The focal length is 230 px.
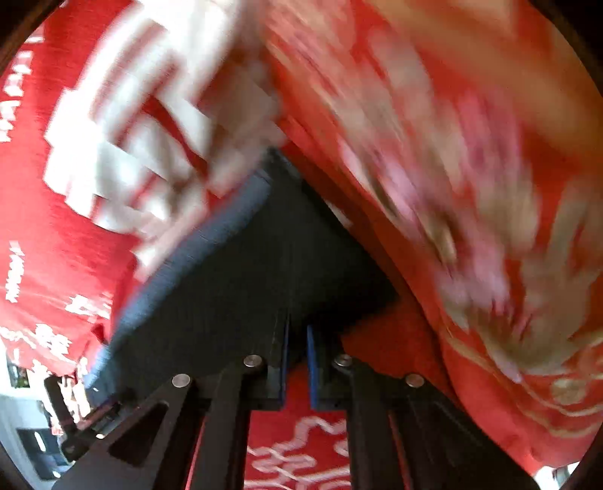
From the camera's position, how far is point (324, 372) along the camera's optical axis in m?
0.076

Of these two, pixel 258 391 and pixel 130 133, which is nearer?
pixel 258 391

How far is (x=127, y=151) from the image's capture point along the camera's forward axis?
16.5 cm

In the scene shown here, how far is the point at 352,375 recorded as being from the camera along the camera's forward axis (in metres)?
0.071

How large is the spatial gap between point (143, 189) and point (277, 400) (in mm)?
245

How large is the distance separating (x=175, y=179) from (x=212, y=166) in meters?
0.044

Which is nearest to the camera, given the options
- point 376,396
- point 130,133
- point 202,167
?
point 376,396

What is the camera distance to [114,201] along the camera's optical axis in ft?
0.650

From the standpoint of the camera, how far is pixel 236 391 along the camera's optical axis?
0.064m

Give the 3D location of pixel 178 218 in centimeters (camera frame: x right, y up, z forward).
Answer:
(-14.7, 4.7, 25.9)

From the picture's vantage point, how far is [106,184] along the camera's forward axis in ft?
0.586

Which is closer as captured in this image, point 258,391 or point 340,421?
point 258,391

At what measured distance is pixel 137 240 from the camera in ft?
0.863

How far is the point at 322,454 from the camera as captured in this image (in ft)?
0.509

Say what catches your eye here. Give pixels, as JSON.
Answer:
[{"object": "pants", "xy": [234, 287]}]

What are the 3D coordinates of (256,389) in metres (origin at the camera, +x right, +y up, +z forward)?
(-0.014, -0.046, 0.071)

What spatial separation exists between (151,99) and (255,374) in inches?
9.00

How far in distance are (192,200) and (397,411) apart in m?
0.270
